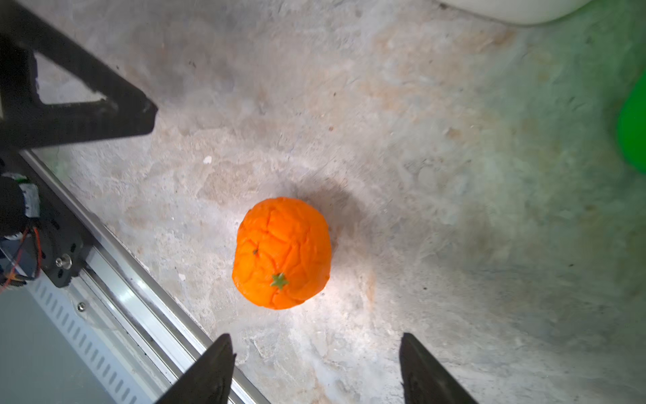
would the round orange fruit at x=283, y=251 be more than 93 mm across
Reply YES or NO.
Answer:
NO
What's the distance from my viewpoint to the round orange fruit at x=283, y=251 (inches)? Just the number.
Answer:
5.4
